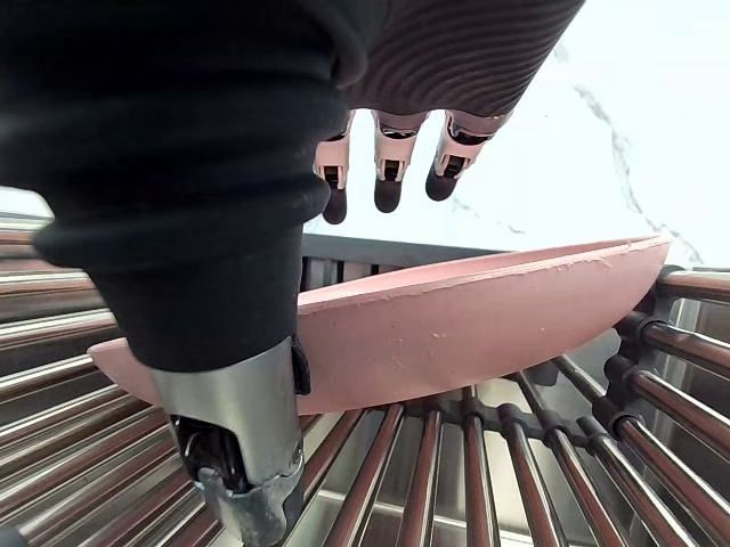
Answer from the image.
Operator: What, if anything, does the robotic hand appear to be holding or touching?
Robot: A pink dish
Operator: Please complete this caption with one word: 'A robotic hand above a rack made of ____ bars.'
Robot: Metal
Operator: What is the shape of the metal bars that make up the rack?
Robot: Long, thin and cylindrical
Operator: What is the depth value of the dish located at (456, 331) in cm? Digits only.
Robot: 9.0
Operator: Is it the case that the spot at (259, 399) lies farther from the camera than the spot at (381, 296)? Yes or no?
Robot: No
